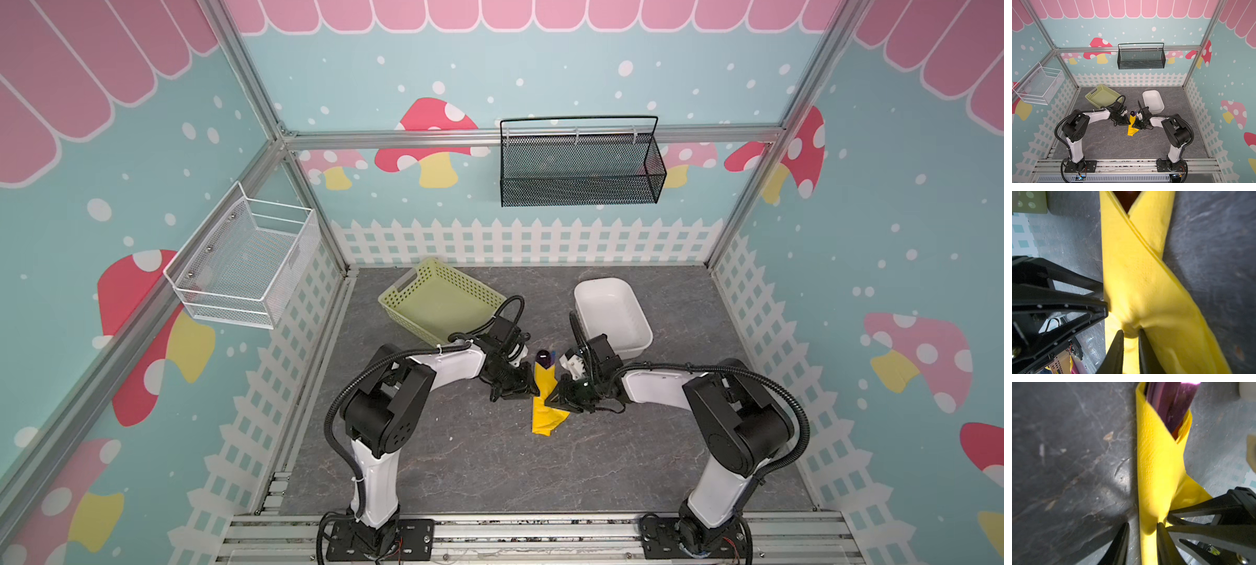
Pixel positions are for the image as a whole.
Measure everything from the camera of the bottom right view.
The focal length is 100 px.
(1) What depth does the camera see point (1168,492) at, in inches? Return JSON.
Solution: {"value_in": 3.7}
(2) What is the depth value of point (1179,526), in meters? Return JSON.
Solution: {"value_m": 0.105}
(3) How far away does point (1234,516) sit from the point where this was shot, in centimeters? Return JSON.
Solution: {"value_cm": 10.3}
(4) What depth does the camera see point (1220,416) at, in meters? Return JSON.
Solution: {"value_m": 0.125}
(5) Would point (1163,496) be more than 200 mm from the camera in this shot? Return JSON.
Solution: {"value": false}
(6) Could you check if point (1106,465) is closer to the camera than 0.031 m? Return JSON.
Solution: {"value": false}
